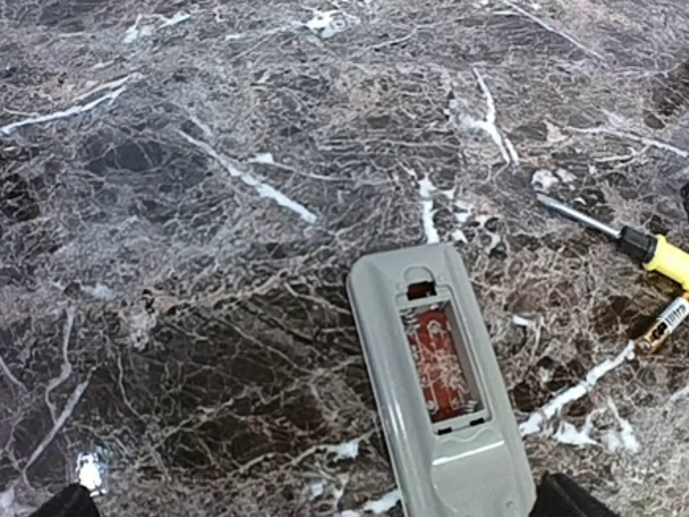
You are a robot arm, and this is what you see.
Input: At what distance from the camera does point (247, 462) appear?
Output: 19.2cm
Input: Depth check: is point (351, 445) in front of point (511, 315) from the camera's point of view?
Output: yes
Input: Estimate the distance between the camera and point (173, 511).
Output: 18.0cm
Input: Tell me the distance between the camera and point (2, 343).
Output: 19.8cm
Input: Work out how much farther point (338, 67) lies from the camera than point (460, 513) does.
Output: 11.8cm
Input: If you stretched a string from point (2, 343) straight to point (338, 67), how long would it be?
Output: 22.4cm
Input: Find the distance between point (173, 511) and point (247, 462).
Output: 3.4cm
